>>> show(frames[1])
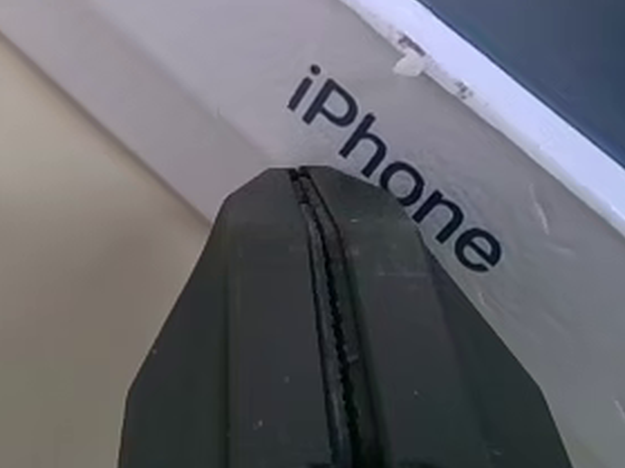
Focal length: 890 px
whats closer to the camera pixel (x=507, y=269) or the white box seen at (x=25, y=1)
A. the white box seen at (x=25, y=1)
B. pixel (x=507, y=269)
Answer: B.
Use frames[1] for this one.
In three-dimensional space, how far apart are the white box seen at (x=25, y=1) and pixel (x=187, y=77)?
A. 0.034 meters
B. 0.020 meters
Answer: A.
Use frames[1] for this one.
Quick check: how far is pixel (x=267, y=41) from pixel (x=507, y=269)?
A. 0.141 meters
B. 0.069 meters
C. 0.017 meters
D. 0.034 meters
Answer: D.
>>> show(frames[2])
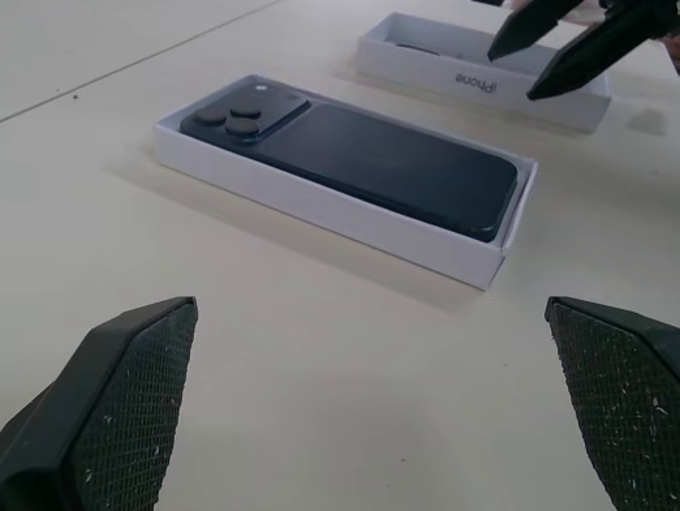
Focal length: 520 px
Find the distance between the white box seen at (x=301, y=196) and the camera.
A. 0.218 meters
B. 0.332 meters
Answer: A.
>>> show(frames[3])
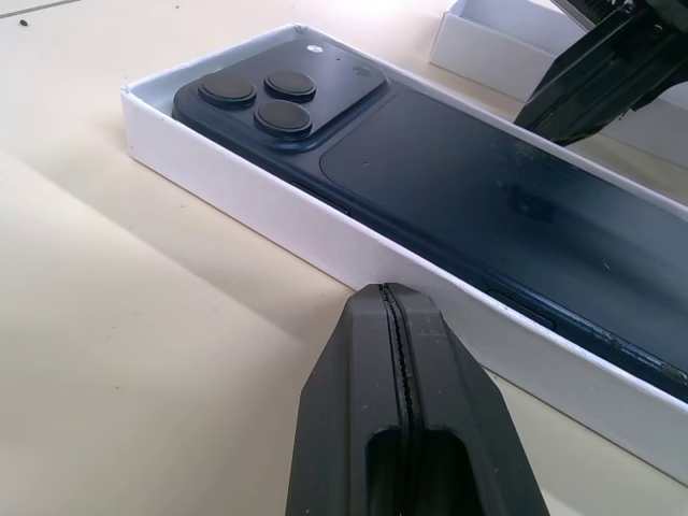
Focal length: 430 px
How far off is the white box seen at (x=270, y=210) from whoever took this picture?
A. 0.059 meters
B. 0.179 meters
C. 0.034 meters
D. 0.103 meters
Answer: D.
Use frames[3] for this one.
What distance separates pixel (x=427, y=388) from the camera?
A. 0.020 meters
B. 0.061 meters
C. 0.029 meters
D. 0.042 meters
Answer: B.
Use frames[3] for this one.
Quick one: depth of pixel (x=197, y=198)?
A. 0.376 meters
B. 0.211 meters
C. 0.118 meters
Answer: C.
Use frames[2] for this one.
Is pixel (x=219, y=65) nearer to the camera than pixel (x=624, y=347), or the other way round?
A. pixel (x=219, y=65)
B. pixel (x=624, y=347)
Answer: B.
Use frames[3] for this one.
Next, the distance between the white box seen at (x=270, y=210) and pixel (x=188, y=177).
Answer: 0.028 meters
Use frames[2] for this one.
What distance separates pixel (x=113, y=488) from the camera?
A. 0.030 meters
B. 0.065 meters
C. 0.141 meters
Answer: B.
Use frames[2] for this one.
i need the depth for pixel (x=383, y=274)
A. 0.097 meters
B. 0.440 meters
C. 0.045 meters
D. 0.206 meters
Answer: D.
